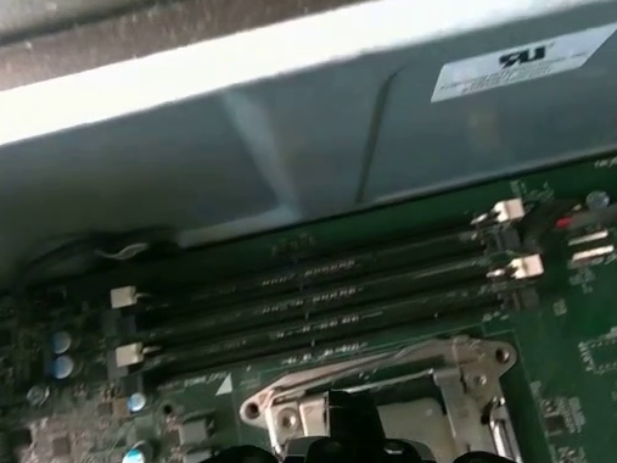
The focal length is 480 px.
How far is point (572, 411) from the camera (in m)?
0.17
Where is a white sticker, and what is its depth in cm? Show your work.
Location: (527, 63)
Endpoints: (434, 84), (601, 44)
Span in the image = sqrt((601 - 434)^2 + (84 - 44)^2) = 172 px
Physical span: about 3.0 cm
Distance from the camera = focal length * physical span / span in the image = 480 * 3.0 / 172 = 8.4 cm
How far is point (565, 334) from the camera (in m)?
0.17
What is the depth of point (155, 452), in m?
0.18
